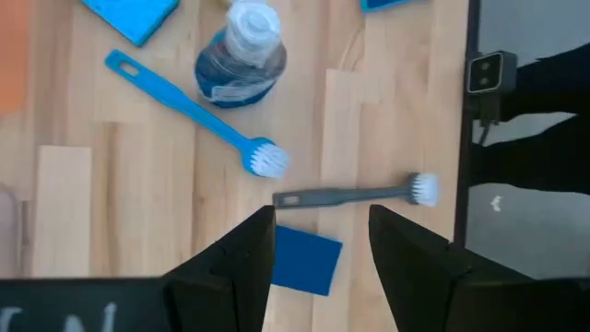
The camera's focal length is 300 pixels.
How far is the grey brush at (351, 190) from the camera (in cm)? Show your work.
Physical span ≈ 18.4 cm
Edge pixels: (281, 192), (438, 189)
Span in the image = sqrt((438 - 281)^2 + (192 - 189)^2) = 157 px
Depth = focal length * physical span / span in the image = 300 * 18.4 / 157 = 35.2 cm
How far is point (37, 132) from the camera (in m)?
0.268
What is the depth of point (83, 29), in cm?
27.5
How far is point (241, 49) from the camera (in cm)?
16.8
